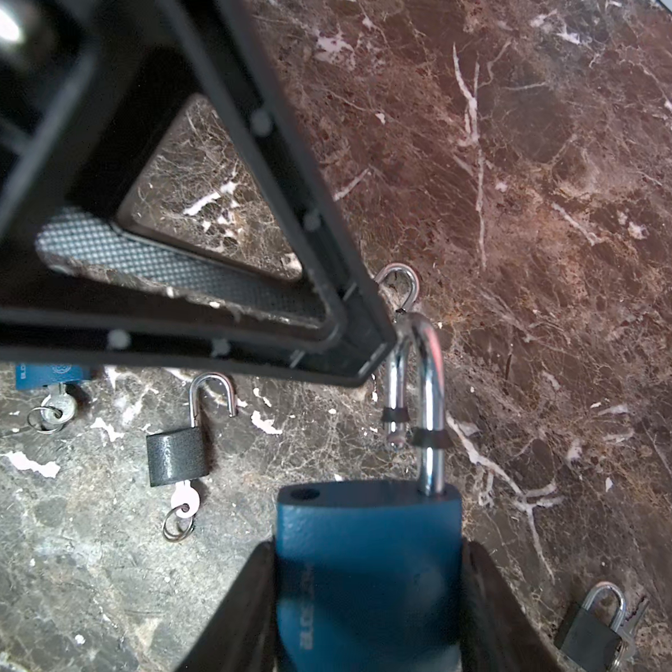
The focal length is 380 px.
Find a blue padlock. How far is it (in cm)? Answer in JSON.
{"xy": [366, 537], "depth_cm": 8.4}
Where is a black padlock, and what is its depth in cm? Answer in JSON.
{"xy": [590, 640], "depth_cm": 22.9}
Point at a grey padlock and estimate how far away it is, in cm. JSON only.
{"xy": [176, 449], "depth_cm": 22.0}
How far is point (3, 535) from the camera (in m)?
0.215
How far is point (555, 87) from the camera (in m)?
0.298
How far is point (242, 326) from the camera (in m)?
0.066
